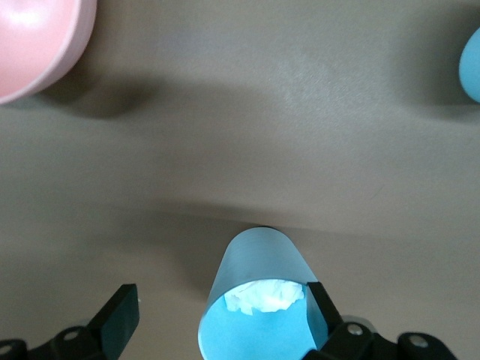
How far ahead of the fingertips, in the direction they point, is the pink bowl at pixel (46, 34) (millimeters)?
27 millimeters

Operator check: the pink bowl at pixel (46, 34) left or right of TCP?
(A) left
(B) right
A

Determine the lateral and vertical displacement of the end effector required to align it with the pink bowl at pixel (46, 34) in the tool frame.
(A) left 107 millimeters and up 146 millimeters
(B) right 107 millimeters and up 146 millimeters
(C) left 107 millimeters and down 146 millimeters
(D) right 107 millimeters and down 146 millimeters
A

